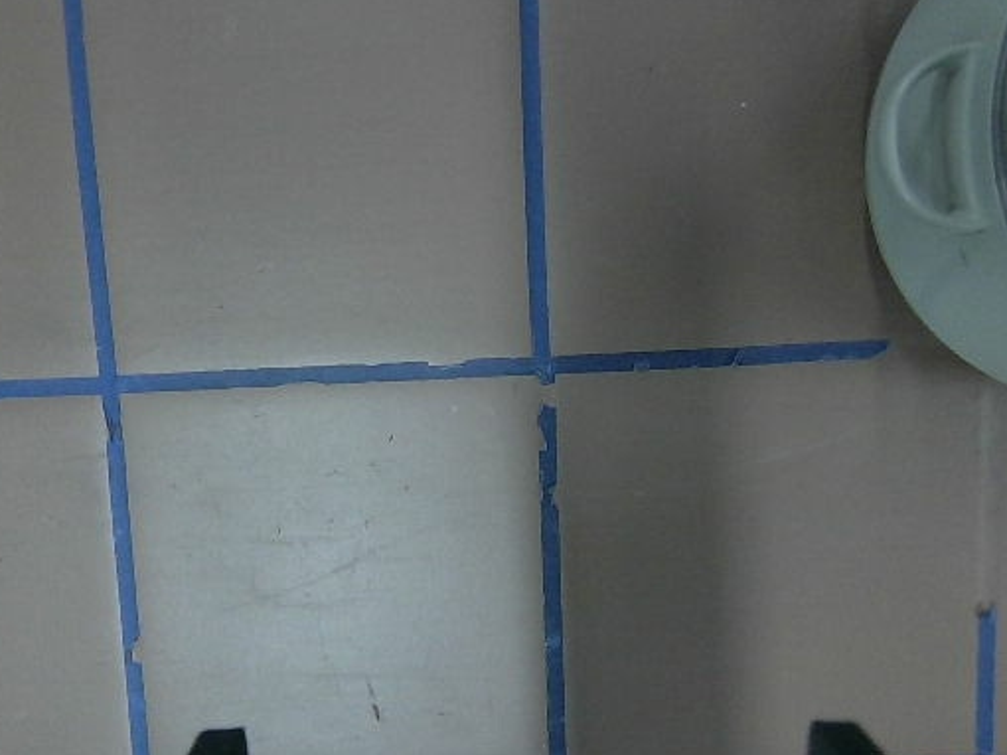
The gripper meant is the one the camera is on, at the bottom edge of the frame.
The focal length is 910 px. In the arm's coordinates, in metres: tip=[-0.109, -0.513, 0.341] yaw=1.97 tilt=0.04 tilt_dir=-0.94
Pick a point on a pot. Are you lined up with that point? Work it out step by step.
Pot: pixel (958, 240)
Going straight down, the gripper lands at: (494, 451)
Error right in the picture ≈ 0.201 m
Error up in the picture ≈ 0.106 m
Picture right, in the arm's axes = (cos(yaw), sin(yaw)) = (cos(1.97), sin(1.97)) = (-0.389, 0.921)
Picture up, in the arm's axes = (-sin(yaw), cos(yaw)) = (-0.921, -0.389)
Move = error right × picture right + error up × picture up = 0.201 × (-0.389, 0.921) + 0.106 × (-0.921, -0.389) = (-0.176, 0.144) m
Goal = tip + move = (-0.109, -0.513) + (-0.176, 0.144) = (-0.285, -0.369) m
Length of the move = √((-0.176)² + 0.144²) = 0.227 m
Lined up (within 0.02 m)? 0.227 ≥ 0.02, so no
